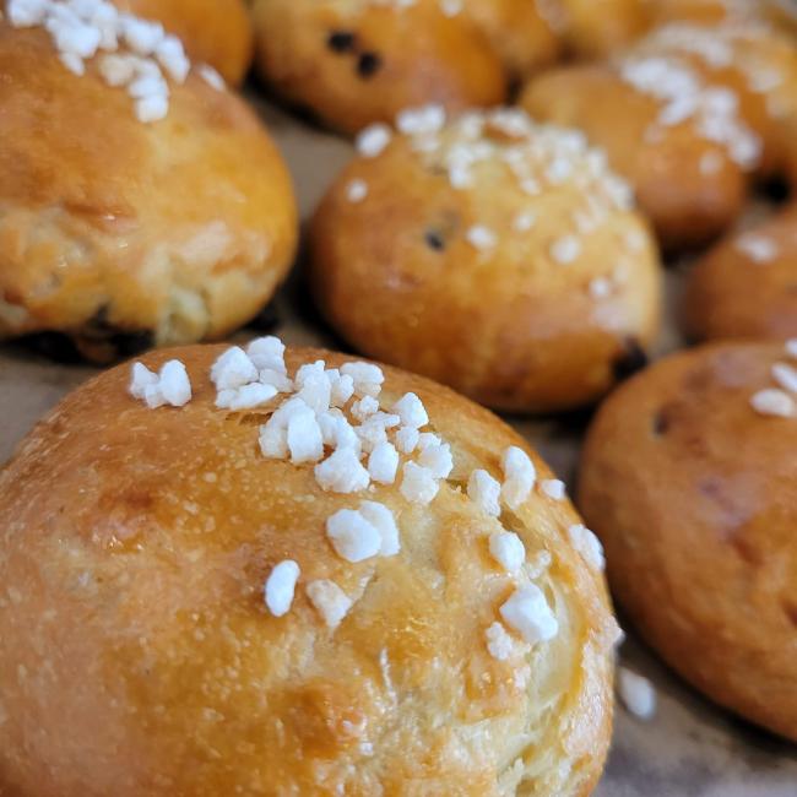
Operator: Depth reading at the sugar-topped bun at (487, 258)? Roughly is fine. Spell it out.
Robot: thirteen inches
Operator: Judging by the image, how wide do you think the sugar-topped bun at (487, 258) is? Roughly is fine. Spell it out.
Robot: three inches
